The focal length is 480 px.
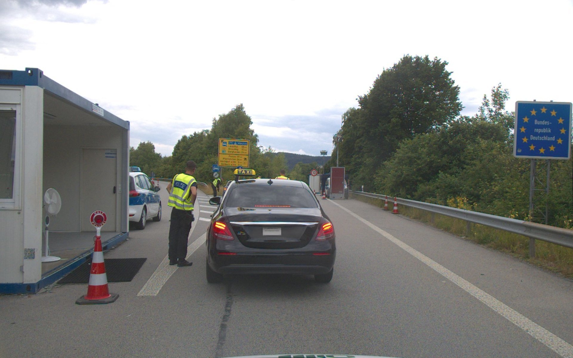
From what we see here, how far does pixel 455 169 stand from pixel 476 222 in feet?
33.0

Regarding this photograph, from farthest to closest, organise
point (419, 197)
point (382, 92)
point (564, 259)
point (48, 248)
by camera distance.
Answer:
point (382, 92), point (419, 197), point (564, 259), point (48, 248)

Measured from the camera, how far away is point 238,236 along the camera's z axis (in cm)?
615

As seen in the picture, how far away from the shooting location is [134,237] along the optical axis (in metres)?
12.2

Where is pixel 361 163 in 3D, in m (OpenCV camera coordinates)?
(8.48, -1.40, 57.86)

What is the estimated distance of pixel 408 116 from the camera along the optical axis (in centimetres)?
4080

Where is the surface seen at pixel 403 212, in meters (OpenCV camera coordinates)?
(5.37, 1.69, 23.15)

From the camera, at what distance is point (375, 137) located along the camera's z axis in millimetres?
44432

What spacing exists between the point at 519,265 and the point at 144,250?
24.3ft

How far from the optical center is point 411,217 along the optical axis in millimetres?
20614

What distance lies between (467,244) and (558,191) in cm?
489

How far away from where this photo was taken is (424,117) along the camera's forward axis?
133ft

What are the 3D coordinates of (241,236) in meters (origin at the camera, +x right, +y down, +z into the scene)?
(-0.64, 0.73, 6.17)

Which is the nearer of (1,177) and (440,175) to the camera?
(1,177)

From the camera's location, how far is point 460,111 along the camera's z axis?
4233 centimetres

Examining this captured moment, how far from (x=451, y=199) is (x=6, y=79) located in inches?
601

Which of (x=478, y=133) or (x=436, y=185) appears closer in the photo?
(x=436, y=185)

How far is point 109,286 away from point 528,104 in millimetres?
11933

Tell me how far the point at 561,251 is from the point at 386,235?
4.56 metres

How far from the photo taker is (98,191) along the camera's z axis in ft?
39.6

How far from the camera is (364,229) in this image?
15.1 metres

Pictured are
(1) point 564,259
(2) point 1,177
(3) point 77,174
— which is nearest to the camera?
(1) point 564,259

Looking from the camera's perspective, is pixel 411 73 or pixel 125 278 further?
pixel 411 73
